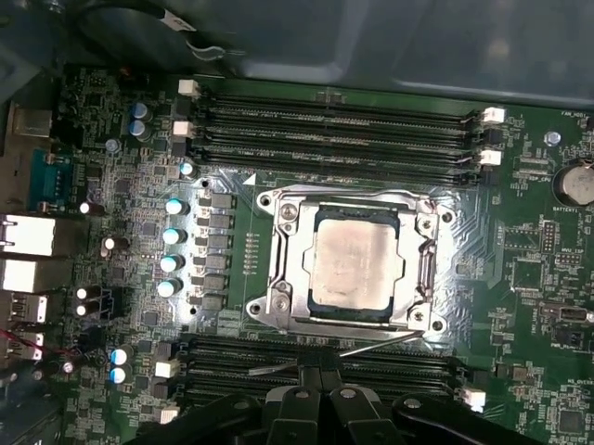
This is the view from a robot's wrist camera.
| the spot at pixel (382, 51) depth estimate | 0.16 meters |
| Euclidean the spot at pixel (207, 270)–the spot at pixel (382, 51) | 0.13 meters |
| viewer distance to the spot at pixel (476, 305) | 0.19 meters |
| the spot at pixel (535, 82) depth | 0.17 meters |
| Distance (the spot at pixel (476, 305), the spot at pixel (391, 343)) | 0.05 meters |
| depth to the spot at pixel (556, 129) | 0.19 meters |
| range to the spot at pixel (57, 324) | 0.19 meters |
